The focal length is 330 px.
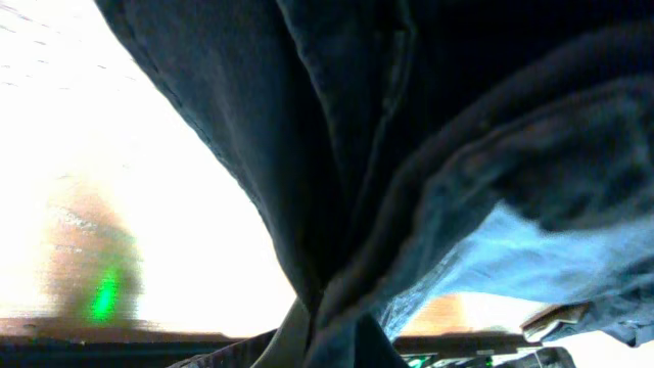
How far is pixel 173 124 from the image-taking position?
13.5 cm

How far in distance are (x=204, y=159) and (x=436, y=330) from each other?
41.6 cm

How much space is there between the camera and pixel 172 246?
19.2cm

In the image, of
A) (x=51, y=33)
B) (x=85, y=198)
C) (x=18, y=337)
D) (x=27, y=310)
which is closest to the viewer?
(x=51, y=33)

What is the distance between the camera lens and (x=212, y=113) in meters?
0.123

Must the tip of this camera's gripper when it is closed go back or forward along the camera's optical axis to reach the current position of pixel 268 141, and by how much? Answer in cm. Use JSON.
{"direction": "forward", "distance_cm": 2.1}

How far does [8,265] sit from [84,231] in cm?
4.8

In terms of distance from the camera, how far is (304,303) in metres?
0.080

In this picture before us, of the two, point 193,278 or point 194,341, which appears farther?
point 194,341

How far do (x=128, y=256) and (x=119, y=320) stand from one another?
0.280 ft

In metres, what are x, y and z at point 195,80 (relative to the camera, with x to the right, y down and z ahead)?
(-0.047, -0.036, 0.115)

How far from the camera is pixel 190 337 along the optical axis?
0.947 ft

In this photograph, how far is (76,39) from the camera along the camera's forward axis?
105mm

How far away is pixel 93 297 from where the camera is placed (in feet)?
0.695

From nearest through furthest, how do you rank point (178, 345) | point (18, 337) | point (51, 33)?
1. point (51, 33)
2. point (18, 337)
3. point (178, 345)

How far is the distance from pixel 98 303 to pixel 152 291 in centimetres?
3.5

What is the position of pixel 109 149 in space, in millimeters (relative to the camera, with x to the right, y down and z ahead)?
(-92, -15, 137)

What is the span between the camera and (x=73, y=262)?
183 mm

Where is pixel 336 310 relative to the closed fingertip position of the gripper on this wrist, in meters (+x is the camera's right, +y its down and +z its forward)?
(0.003, -0.004, -0.017)

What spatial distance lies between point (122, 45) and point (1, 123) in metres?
0.056

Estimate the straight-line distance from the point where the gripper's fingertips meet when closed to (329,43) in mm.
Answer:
85

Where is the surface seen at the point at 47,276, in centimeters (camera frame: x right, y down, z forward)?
(-16.0, 5.2, 18.6)

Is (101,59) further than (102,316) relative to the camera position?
No

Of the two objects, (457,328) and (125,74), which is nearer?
(125,74)

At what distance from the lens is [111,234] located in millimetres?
174

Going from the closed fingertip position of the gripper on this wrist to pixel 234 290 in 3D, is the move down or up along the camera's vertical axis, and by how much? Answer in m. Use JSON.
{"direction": "down", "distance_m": 0.045}

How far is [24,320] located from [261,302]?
0.153 meters
